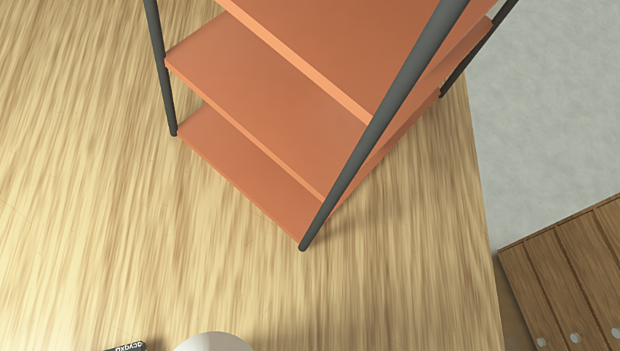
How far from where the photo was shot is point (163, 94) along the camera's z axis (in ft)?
2.019

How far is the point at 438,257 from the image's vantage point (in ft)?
2.349

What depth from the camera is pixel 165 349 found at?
1.954 feet

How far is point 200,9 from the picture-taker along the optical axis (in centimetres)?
83.0

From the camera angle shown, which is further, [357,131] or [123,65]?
[123,65]

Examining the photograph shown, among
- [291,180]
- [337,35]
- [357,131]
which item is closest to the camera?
[337,35]

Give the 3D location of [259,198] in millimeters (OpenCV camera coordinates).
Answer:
(-76, 35, 687)

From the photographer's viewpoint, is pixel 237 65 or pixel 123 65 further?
pixel 123 65

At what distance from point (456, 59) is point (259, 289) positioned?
42.3 cm

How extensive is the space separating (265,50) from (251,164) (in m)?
0.193

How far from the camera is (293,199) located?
2.285 ft

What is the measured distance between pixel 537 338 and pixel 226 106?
130.3 centimetres

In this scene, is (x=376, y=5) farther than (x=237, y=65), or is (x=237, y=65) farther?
(x=237, y=65)

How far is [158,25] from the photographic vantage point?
49.8 cm

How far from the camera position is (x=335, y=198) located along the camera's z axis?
482 millimetres

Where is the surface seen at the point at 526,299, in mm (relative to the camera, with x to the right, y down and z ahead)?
(670, 383, 1413)

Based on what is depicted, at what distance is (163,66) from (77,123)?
0.231 m

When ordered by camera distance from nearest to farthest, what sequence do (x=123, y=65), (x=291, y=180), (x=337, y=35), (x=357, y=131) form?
(x=337, y=35)
(x=357, y=131)
(x=291, y=180)
(x=123, y=65)

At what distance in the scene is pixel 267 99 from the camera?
55.2 centimetres

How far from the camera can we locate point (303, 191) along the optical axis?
27.74 inches

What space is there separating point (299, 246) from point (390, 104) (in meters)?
0.391

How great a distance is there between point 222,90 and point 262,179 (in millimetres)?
192

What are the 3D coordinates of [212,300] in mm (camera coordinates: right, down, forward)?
(-135, 173, 630)
